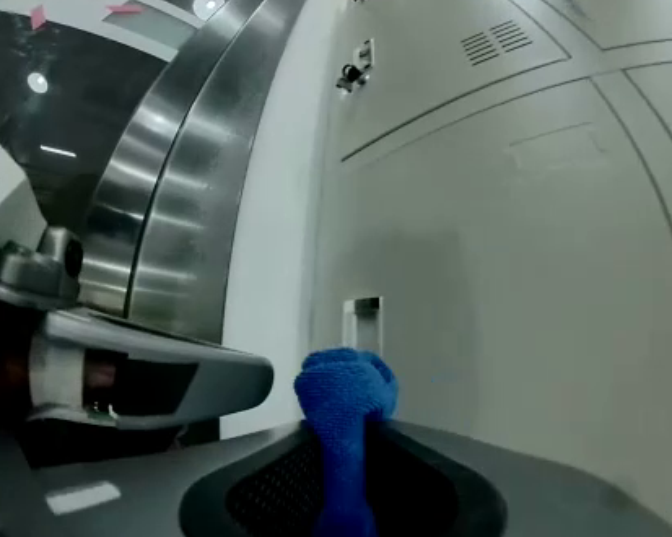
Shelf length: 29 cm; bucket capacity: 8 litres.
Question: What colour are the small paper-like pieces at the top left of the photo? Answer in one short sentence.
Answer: They are pink.

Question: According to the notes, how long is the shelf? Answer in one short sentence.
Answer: The shelf is 29 cm long.

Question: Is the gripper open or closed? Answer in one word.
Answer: Closed

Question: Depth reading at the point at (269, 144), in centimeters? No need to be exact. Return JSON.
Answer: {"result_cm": 31}

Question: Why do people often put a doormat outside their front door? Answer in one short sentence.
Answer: It lets people wipe dirt off their shoes before going inside.

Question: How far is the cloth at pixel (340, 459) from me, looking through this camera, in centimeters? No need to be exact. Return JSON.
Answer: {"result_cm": 8}

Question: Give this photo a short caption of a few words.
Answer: Gripper holding cloth near pale cabinet

